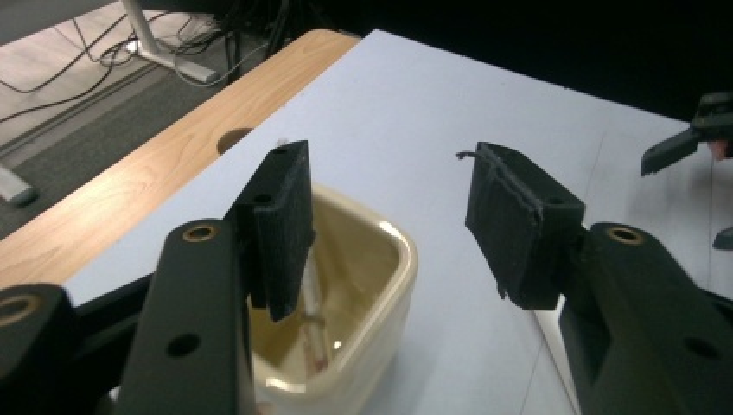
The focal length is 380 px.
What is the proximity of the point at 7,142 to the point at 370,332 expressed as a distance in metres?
1.69

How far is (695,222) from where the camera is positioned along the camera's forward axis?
305 mm

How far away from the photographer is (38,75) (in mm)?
1522

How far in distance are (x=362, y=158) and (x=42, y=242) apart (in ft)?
0.90

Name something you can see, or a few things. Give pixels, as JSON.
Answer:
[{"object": "cup", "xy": [381, 286]}]

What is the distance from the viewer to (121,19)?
6.089ft

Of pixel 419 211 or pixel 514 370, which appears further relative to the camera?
pixel 419 211

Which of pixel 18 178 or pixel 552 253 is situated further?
pixel 18 178

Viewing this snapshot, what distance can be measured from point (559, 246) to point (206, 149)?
36.4 cm

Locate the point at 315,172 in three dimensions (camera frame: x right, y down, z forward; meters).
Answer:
(-0.045, -0.032, 0.332)

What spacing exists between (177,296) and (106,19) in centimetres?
238.4

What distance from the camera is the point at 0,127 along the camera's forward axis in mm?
1315

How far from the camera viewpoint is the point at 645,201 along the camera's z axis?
1.042ft

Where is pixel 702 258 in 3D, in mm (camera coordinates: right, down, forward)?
(255, 39, 283)

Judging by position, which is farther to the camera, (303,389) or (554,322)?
(554,322)

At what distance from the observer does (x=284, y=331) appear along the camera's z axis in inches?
9.49

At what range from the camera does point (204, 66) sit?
1.61 metres

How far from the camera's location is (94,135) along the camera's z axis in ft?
4.32
